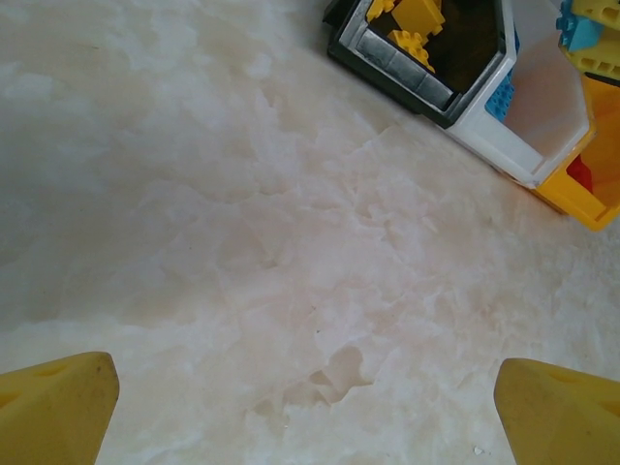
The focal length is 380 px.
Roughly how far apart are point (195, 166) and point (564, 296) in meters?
0.388

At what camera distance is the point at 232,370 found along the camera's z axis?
0.629 ft

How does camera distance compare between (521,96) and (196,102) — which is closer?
(196,102)

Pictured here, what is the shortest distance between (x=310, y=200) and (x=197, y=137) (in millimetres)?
79

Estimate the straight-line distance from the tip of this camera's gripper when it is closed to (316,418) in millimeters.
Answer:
133

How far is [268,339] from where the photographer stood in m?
0.207

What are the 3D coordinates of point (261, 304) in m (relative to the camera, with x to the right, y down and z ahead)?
(-0.023, 0.038, 0.210)

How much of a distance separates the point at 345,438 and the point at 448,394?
0.093 m

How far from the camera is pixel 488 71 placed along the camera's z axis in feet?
0.944

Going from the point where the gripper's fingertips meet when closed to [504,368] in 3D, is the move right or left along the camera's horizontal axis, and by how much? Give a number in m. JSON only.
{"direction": "right", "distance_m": 0.048}

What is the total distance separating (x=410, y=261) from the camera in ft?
0.925

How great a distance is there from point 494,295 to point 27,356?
0.326m

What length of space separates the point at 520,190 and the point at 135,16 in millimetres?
385

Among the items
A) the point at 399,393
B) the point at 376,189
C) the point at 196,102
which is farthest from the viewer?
the point at 376,189

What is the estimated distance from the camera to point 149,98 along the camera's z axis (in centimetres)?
20.8

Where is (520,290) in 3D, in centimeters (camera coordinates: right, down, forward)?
(20.1, 5.0, 35.0)

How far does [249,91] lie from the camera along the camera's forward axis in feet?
0.806

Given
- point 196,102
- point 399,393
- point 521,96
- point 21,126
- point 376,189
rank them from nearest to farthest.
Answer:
point 21,126, point 196,102, point 399,393, point 376,189, point 521,96

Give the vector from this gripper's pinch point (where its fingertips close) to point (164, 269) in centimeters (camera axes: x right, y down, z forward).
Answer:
(-7.0, -1.7, 9.4)

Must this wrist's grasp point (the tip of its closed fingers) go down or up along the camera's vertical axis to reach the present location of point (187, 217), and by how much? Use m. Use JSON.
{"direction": "up", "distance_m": 0.044}

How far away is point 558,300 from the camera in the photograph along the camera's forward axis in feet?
1.252

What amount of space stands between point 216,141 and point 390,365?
177mm

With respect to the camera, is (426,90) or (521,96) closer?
(426,90)

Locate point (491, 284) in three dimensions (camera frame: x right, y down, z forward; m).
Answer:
(0.163, 0.042, 0.328)

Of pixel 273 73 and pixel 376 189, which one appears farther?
pixel 376 189

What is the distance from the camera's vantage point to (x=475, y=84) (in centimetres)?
29.2

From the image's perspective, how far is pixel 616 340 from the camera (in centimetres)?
42.6
